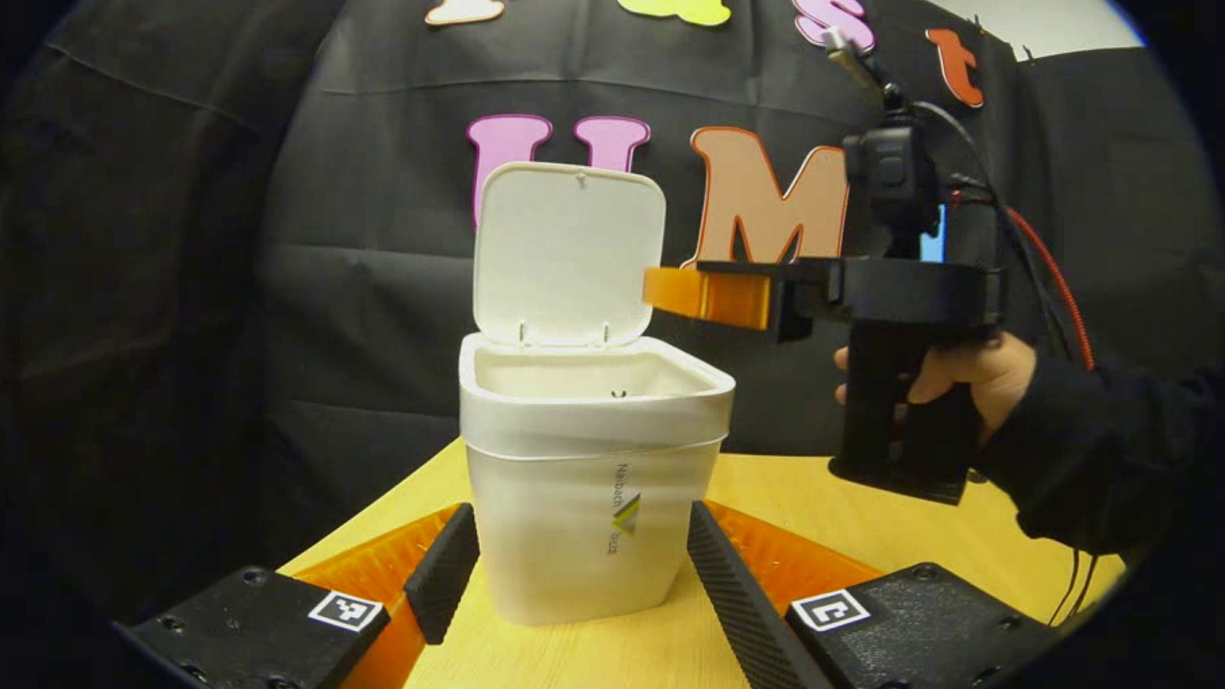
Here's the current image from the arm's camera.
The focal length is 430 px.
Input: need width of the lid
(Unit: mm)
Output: 185 millimetres
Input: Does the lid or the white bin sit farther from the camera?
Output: The lid
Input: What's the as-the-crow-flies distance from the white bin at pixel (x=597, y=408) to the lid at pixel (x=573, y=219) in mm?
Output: 225 millimetres
